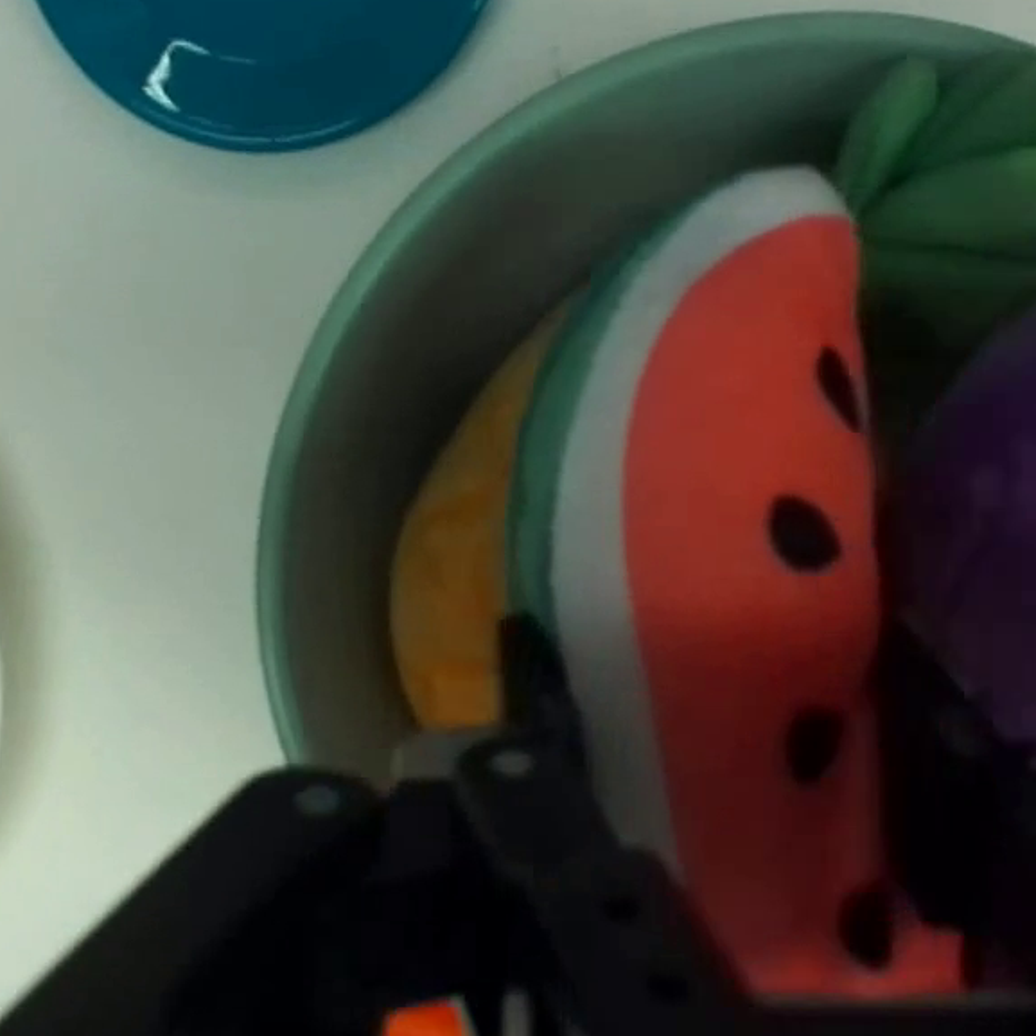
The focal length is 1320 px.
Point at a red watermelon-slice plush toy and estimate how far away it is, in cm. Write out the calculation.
Location: (690, 482)
Endpoints: (545, 624), (879, 577)
Size in the image = √((879 - 545)² + (624 - 577)²) = 337 px
Physical size ≈ 3.9 cm
Distance from the camera = focal length × physical size / size in the image = 1320 × 3.9 / 337 = 15.3 cm
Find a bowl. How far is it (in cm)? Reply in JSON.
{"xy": [729, 99], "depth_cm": 20.4}
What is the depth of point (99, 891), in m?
0.29
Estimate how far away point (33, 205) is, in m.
0.28
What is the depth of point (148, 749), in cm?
28.6
